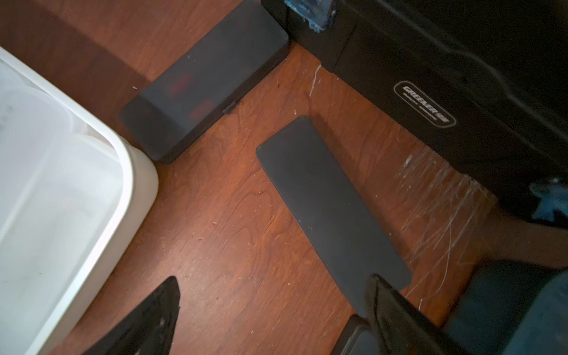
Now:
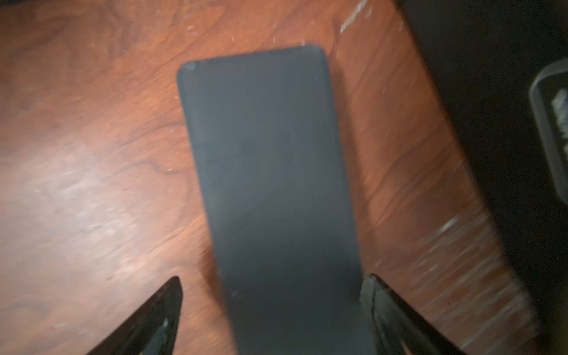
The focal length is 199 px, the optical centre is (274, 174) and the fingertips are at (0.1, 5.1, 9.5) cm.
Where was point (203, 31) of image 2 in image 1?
[252, 128]
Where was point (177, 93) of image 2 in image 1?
[251, 158]
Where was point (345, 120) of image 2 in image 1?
[330, 133]
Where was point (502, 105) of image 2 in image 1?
[392, 100]
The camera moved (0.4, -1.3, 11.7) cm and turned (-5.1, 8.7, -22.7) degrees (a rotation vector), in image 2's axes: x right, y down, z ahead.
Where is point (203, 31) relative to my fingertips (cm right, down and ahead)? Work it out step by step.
In image 1: (252, 128)
Lens distortion: small
Corrected for the turn = (252, 128) rotated by (5.1, -8.7, 22.7) degrees = (245, 97)
Disparity in y = 97 − 31 = 66 px
Pixels from centre = 97 − 174 = -77 px
Depth = (focal length × move down − pixels from centre × move ahead) ÷ disparity = (199 × (-1.3) − (-77) × 11.7) ÷ 66 = (-258.7 − (-900.9)) ÷ 66 = 642.2 ÷ 66 = 9.7 cm
Right of the camera ≈ -3.4 cm
Down from the camera ≈ -6.5 cm
Offset = (right, down, depth) − fingertips = (-3.4, -6.5, 9.7) − (0.1, 5.1, 9.5) = (-3.5, -11.6, 0.2) cm
Between the fingers? no
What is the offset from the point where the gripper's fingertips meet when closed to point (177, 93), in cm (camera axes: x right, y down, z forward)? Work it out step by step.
In image 1: (251, 158)
Lens distortion: small
Corrected for the turn = (251, 158) rotated by (5.1, -8.7, 22.7) degrees = (232, 126)
Disparity in x = 232 − 177 = 55 px
Pixels from centre = 232 − 274 = -42 px
Depth = (focal length × move right − pixels from centre × move ahead) ÷ disparity = (199 × 0.4 − (-42) × 11.7) ÷ 55 = (79.6 − (-491.4)) ÷ 55 = 571 ÷ 55 = 10.4 cm
Right of the camera ≈ -5.0 cm
Down from the camera ≈ -3.9 cm
Offset = (right, down, depth) − fingertips = (-5.0, -3.9, 10.4) − (0.1, 5.1, 9.5) = (-5.1, -9.0, 0.9) cm
Between the fingers? no
